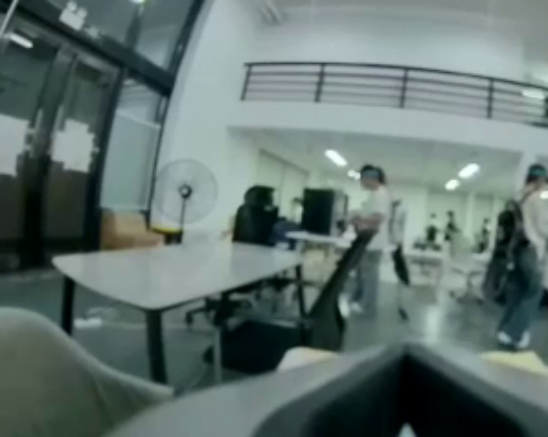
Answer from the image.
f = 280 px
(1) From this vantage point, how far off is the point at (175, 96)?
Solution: 431.3 centimeters
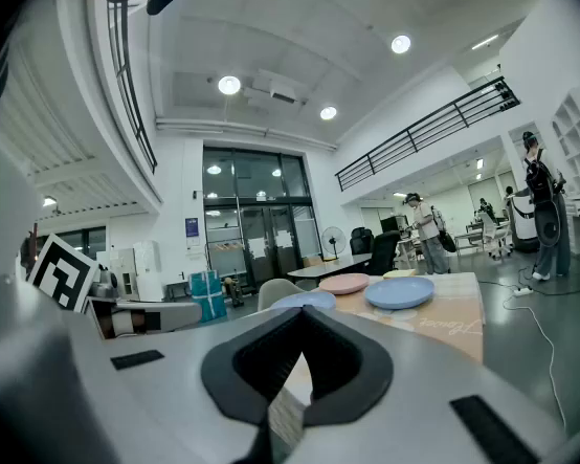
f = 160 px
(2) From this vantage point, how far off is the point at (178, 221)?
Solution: 333.5 centimeters
